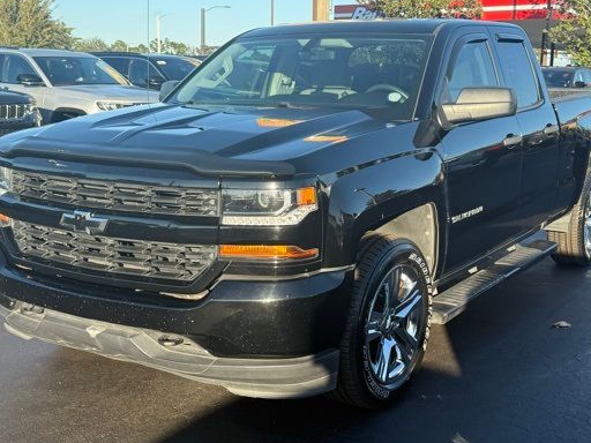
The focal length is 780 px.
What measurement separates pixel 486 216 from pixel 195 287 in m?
2.22

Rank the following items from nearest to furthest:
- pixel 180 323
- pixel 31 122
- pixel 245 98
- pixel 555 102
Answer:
pixel 180 323 < pixel 245 98 < pixel 555 102 < pixel 31 122

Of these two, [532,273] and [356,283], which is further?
[532,273]

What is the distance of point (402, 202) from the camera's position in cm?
388

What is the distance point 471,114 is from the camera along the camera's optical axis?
4.42m

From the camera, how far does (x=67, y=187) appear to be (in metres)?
3.60

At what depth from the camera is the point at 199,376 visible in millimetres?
3403

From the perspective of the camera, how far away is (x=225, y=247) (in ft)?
10.8

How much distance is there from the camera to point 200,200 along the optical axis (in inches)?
130

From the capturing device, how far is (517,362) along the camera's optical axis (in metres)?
4.65

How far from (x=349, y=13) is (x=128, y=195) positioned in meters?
41.8

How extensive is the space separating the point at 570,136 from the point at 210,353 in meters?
3.96

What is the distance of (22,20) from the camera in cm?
4152

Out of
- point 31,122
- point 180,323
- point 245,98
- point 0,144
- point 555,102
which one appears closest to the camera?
point 180,323

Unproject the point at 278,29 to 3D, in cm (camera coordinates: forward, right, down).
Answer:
(550, -12, -135)

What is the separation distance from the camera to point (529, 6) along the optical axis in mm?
39077

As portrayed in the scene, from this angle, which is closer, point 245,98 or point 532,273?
point 245,98

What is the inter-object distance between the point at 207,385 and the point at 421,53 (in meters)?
2.28

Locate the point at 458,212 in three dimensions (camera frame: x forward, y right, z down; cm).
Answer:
(444, 92, -5)

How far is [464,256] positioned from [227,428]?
1.84 meters

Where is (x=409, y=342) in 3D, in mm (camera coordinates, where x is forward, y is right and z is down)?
(4150, 601, 637)

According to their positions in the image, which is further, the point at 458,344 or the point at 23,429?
the point at 458,344

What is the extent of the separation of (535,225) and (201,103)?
264 centimetres
